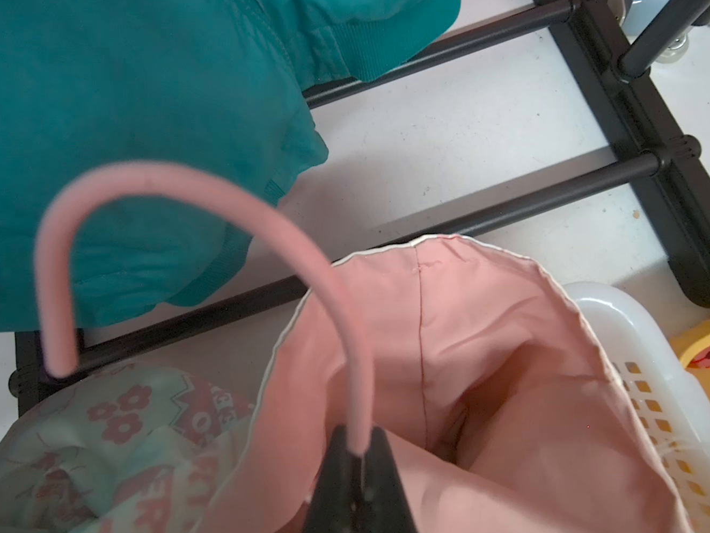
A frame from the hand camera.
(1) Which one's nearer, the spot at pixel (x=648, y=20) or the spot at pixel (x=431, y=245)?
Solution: spot at pixel (x=431, y=245)
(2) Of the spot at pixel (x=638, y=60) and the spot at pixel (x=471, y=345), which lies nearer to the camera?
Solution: spot at pixel (x=471, y=345)
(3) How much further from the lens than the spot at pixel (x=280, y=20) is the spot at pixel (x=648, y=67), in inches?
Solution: 4.8
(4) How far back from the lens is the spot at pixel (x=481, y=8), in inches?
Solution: 14.3
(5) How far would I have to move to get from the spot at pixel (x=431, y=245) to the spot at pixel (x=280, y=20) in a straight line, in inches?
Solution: 5.0
